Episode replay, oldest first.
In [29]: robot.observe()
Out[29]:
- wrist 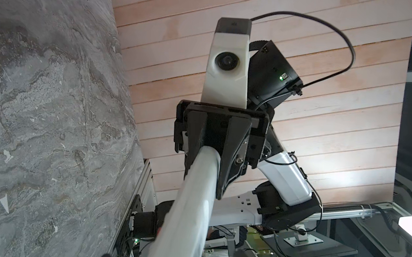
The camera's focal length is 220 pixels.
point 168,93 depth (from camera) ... 32 inches
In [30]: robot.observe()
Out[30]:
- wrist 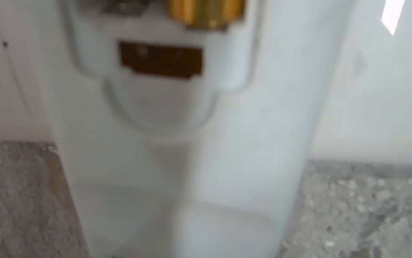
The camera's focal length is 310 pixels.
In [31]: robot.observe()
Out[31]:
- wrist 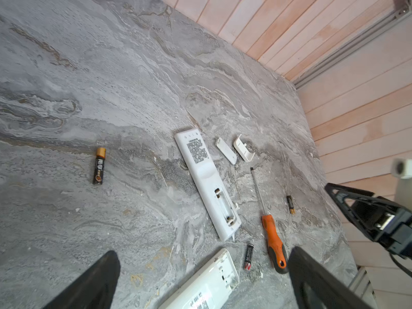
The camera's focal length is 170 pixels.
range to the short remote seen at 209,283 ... 9 inches
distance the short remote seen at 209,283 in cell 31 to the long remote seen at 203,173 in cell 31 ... 6 inches
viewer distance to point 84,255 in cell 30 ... 5 inches
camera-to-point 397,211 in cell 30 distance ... 4 inches
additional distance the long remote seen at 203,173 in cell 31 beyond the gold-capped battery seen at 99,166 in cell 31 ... 3 inches
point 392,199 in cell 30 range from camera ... 4 inches
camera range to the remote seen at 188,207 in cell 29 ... 4 inches
